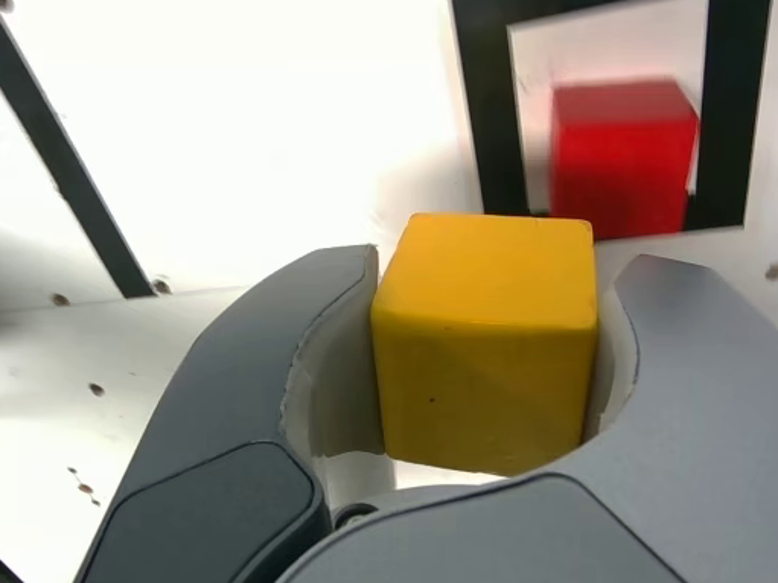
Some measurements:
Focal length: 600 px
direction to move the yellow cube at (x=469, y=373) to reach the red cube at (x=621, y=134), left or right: right
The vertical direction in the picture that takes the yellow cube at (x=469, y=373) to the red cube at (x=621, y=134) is up.
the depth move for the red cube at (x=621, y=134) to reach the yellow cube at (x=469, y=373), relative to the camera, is closer
